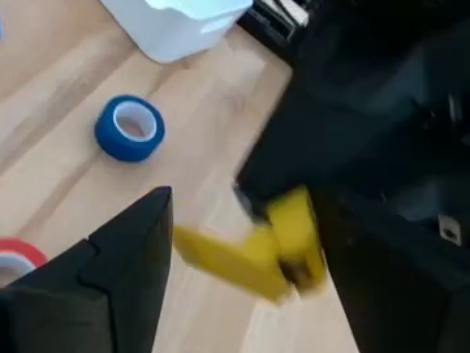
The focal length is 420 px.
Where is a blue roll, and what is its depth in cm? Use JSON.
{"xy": [130, 121], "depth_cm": 39.6}
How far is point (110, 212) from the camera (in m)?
0.350
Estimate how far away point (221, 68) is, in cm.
54.0
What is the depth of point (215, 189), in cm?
42.1
